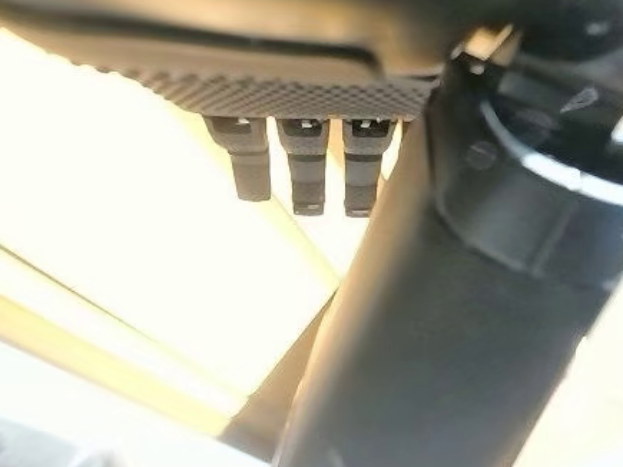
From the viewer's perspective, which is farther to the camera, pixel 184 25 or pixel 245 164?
pixel 245 164

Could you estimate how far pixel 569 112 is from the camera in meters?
0.050

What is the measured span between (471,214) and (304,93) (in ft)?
0.110

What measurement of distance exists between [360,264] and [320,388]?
0.079ft

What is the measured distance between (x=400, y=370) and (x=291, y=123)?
87 millimetres

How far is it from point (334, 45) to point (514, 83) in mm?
22

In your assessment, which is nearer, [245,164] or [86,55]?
[86,55]

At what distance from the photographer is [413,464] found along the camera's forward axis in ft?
0.241

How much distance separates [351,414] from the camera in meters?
0.073

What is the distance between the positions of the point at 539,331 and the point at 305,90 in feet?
0.162

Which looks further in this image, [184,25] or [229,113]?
[229,113]

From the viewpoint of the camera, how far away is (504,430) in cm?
6.6

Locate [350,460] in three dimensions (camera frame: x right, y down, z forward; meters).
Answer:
(0.007, 0.041, 0.077)

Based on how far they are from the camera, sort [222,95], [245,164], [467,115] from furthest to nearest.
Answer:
1. [245,164]
2. [222,95]
3. [467,115]

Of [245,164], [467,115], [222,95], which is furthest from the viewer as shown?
[245,164]

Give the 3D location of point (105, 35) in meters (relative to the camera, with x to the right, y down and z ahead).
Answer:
(-0.024, -0.023, 0.055)

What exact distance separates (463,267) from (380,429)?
34mm

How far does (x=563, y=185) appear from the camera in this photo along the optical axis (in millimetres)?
48

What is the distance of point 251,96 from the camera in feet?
0.245

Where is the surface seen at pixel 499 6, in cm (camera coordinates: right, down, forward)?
(2.0, -2.4, 4.6)

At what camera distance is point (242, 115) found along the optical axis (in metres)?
0.089

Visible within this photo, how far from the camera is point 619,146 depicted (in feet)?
0.170

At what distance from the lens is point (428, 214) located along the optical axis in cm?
5.7
